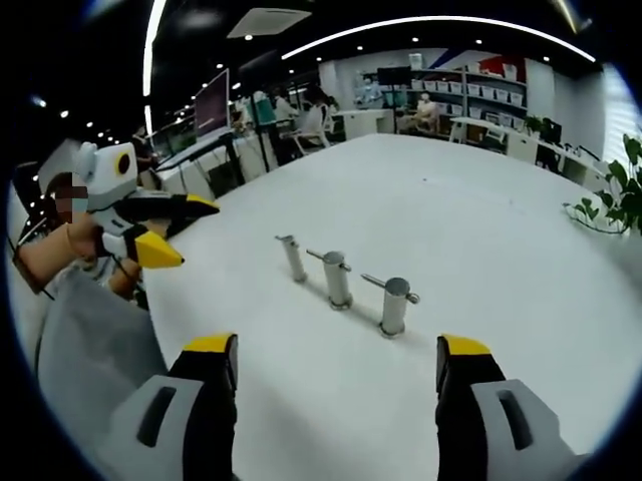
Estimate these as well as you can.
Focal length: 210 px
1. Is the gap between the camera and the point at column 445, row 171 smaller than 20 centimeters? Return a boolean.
False
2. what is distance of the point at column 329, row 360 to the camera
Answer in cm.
17.0 centimeters
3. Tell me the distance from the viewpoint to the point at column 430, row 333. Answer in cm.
17.4 centimeters
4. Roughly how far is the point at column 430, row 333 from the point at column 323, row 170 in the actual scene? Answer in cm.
51.8 centimeters
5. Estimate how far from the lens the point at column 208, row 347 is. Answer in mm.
86 millimeters
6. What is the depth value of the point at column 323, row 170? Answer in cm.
58.3 centimeters
